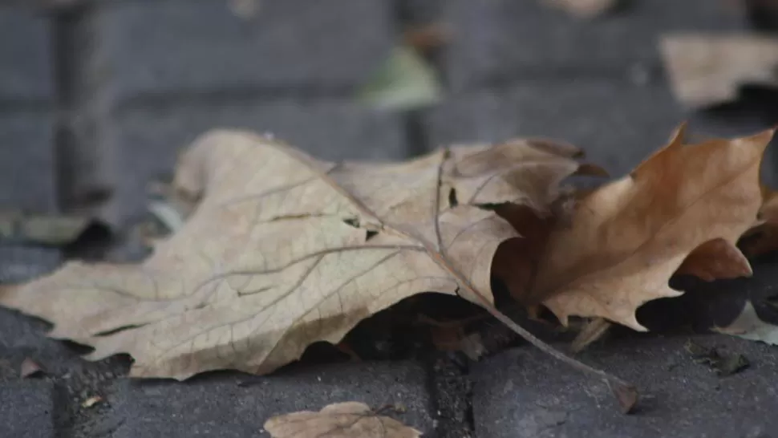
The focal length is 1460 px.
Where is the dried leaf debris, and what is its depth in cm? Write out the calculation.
Location: (654, 229)
Opposite edges: (532, 301), (770, 137)
Size in the image = sqrt((770 - 532)**2 + (301 - 137)**2) = 289 px
Actual size ~ 8.6 cm
Distance = focal length * actual size / size in the image = 1460 * 8.6 / 289 = 43.4 cm
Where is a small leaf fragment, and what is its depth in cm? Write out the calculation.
Location: (339, 424)
Opposite edges: (265, 423), (421, 434)
Size in the image = sqrt((421 - 265)**2 + (434 - 423)**2) = 156 px
Actual size ~ 4.4 cm
Distance = focal length * actual size / size in the image = 1460 * 4.4 / 156 = 41.2 cm
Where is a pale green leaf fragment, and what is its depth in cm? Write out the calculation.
Location: (403, 83)
Opposite edges: (358, 95), (435, 74)
Size in the image = sqrt((435 - 358)**2 + (95 - 74)**2) = 80 px
Actual size ~ 3.5 cm
Distance = focal length * actual size / size in the image = 1460 * 3.5 / 80 = 63.9 cm
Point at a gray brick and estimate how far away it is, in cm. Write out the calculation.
Location: (261, 399)
Opposite edges: (105, 420), (425, 384)
Size in the image = sqrt((425 - 105)**2 + (420 - 384)**2) = 322 px
Actual size ~ 9.4 cm
Distance = focal length * actual size / size in the image = 1460 * 9.4 / 322 = 42.6 cm
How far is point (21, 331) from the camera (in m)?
0.464
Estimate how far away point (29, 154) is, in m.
0.594
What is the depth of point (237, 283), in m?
0.444
